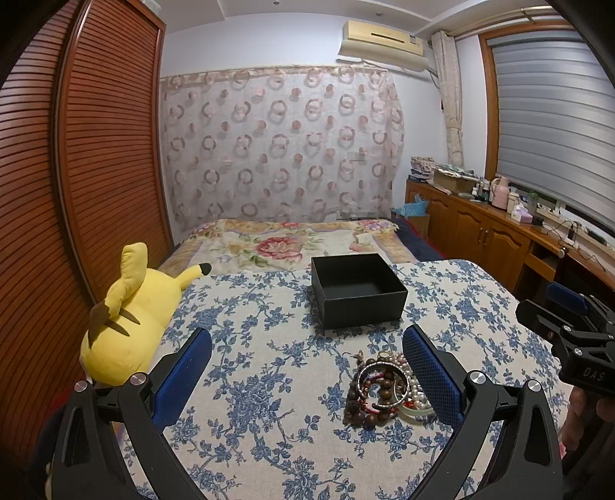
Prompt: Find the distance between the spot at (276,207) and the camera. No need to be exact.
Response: That's 221 centimetres.

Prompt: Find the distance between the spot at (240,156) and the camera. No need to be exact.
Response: That's 194 centimetres.

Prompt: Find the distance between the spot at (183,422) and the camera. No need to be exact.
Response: That's 19 centimetres.

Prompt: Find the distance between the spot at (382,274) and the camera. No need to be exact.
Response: That's 41 centimetres.

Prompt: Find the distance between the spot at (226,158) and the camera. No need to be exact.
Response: That's 192 centimetres.

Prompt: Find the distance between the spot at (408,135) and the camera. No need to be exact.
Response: That's 201 centimetres.

